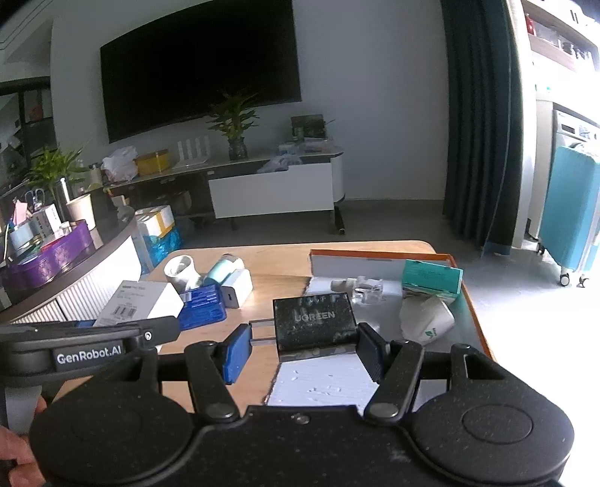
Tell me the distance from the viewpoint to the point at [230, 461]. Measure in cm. ~4.1 centimeters
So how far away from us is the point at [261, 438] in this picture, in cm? ~4.8 centimeters
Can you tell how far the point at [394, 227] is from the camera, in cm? ~149.6 centimeters
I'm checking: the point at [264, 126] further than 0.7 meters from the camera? Yes
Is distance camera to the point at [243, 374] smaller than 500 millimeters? Yes
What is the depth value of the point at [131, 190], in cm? ~140.7 centimeters
